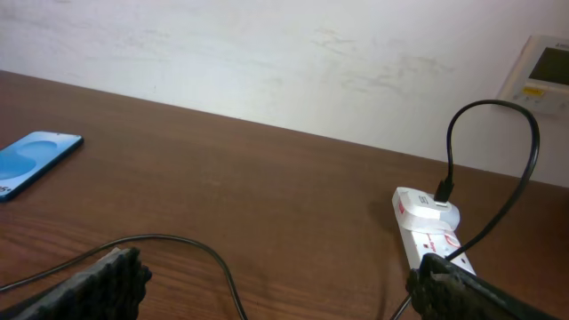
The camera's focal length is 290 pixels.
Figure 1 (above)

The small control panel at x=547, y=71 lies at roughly 50.0 centimetres from the camera.
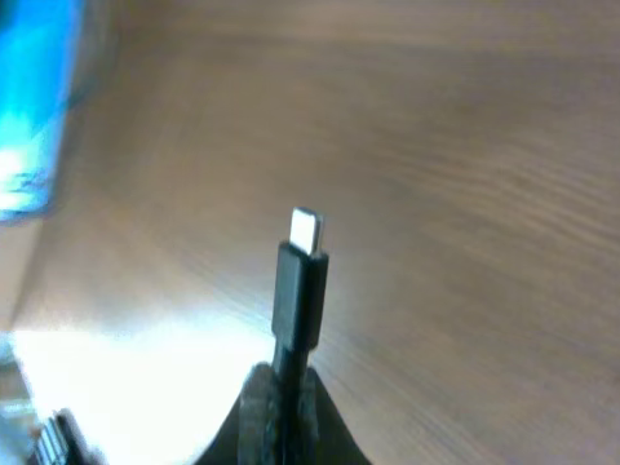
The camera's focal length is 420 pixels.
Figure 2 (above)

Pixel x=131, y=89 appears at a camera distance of 66.5 centimetres.
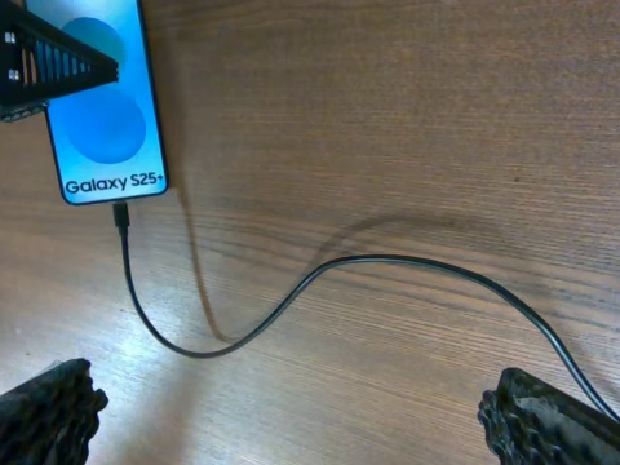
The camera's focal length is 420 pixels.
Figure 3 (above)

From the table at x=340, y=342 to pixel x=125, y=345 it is 22.3 centimetres.
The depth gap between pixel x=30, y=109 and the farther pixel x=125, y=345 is 11.9 centimetres.
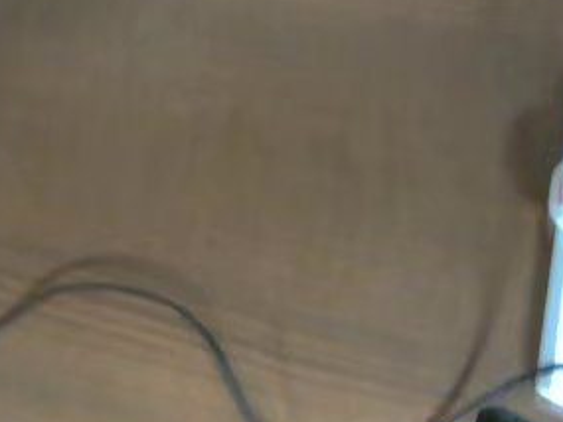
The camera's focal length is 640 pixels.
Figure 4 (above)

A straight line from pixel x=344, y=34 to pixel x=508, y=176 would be 15.3 centimetres long.
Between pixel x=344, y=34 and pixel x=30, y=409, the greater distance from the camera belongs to pixel x=344, y=34.
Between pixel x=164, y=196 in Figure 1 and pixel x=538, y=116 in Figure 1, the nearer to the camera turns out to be pixel x=164, y=196 in Figure 1.
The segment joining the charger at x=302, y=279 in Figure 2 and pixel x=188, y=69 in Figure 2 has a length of 54.3 centimetres.
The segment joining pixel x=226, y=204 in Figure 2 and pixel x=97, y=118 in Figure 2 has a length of 45.0 centimetres.
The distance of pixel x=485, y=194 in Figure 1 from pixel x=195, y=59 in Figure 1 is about 61.8 centimetres.
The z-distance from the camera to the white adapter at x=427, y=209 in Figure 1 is 34.3 centimetres.
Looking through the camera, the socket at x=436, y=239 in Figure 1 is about 34.4 centimetres away.
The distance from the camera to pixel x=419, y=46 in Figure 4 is 49.1 centimetres.
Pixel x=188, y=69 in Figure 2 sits 55.5 centimetres from the camera.
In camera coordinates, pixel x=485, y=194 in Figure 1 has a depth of 52.4 centimetres.
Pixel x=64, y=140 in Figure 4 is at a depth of 46.1 centimetres.
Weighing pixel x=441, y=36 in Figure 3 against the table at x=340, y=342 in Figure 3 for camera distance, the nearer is pixel x=441, y=36 in Figure 3.
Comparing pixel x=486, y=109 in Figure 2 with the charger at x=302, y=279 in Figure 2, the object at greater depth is pixel x=486, y=109 in Figure 2.
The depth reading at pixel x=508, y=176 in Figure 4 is 46.8 centimetres.
